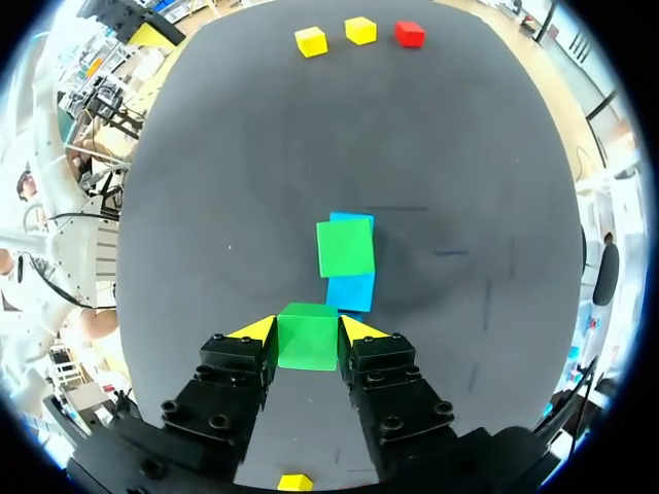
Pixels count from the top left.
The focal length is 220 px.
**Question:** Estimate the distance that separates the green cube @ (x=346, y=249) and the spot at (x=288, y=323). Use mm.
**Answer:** My estimate is 49 mm.

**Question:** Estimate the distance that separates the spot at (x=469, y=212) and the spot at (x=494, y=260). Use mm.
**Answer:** My estimate is 52 mm.

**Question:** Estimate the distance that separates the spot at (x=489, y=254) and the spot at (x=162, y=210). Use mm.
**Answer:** My estimate is 348 mm.

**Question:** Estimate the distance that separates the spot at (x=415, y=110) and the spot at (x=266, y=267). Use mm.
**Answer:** My estimate is 209 mm.

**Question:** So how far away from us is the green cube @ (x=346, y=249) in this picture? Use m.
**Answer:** That's 0.114 m.

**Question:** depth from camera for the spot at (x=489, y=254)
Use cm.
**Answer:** It's roughly 14.9 cm from the lens.

